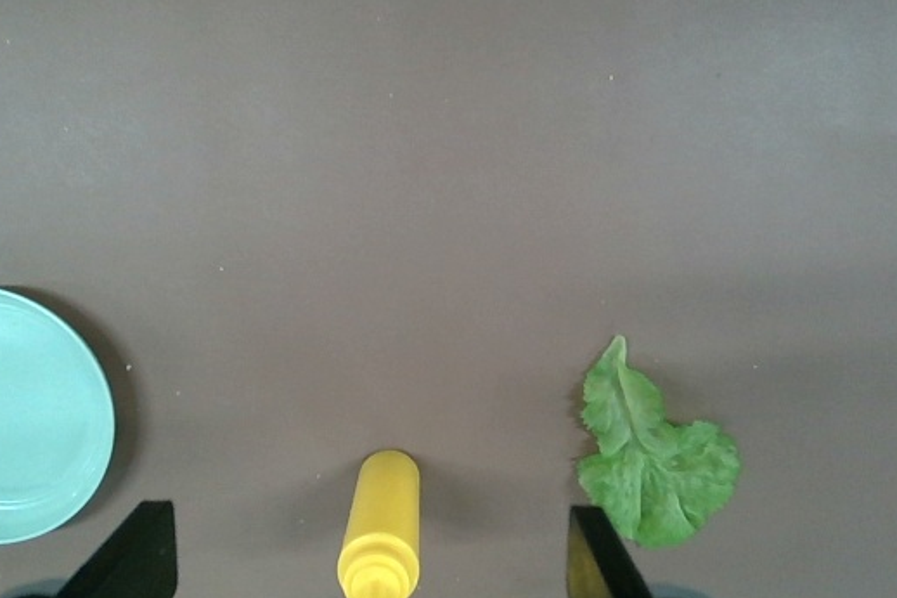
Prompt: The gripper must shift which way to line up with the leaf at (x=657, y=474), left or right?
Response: Right.

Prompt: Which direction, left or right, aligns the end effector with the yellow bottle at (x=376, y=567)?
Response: The answer is left.

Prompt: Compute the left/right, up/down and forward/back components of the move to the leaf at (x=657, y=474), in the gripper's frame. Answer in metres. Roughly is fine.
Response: Move 0.19 metres right, 0.13 metres down and 0.33 metres forward.

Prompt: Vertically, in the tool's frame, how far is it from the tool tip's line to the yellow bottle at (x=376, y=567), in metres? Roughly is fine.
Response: Nudge it 0.13 metres down.

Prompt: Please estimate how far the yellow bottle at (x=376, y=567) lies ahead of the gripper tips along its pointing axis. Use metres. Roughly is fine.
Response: That'd be 0.20 metres.

